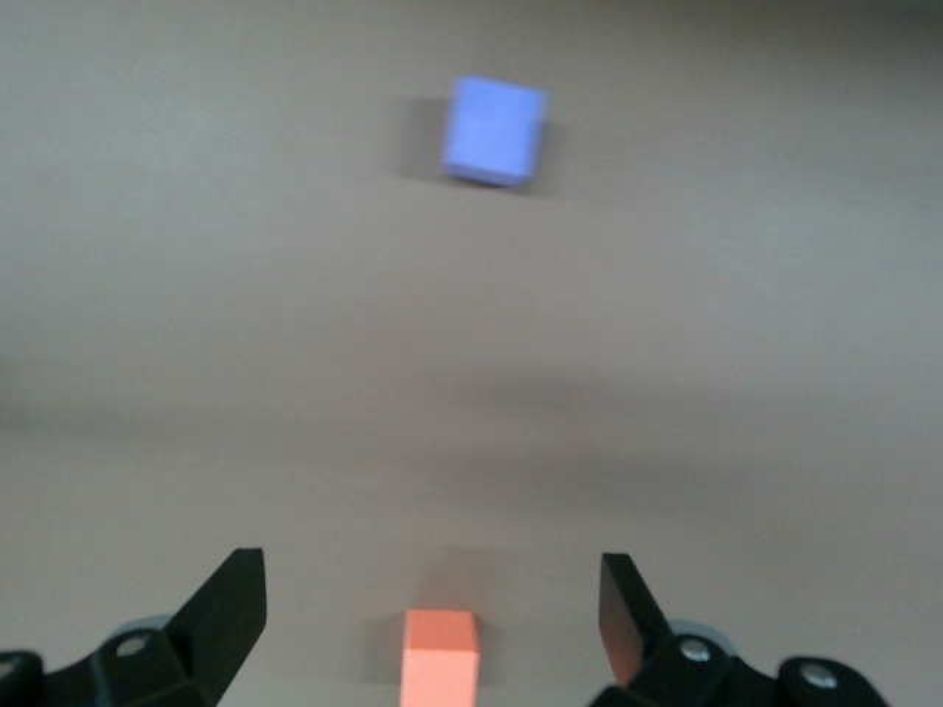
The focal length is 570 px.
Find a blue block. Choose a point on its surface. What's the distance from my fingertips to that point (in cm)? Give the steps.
Where the fingertips would meet: at (437, 563), depth ≈ 16.4 cm
Blue block: at (495, 117), depth ≈ 40.5 cm
Forward = object depth − fingertip depth = 40.5 − 16.4 = 24.1 cm
Right of the fingertips ≈ 2.5 cm
Down from the fingertips ≈ -23.0 cm
Distance = √(forward² + right² + down²) = √(24.1² + 2.5² + (-23.0)²) = 33.4 cm
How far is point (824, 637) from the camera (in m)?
0.58
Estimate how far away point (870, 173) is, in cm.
50.0
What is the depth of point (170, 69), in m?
0.43
